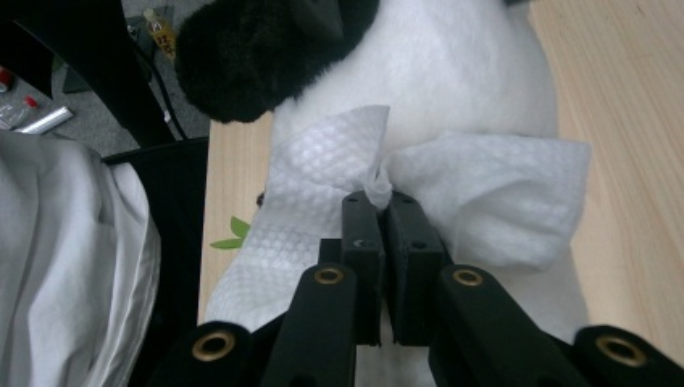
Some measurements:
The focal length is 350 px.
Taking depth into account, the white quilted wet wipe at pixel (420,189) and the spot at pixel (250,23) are 6.9 cm apart.
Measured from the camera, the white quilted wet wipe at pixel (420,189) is 9.7 cm away.
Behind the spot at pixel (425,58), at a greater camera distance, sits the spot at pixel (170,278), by 21.7 cm.
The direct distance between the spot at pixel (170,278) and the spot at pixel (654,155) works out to 39.3 cm.
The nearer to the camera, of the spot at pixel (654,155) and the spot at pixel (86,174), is the spot at pixel (654,155).
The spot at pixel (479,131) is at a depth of 11.4 cm.
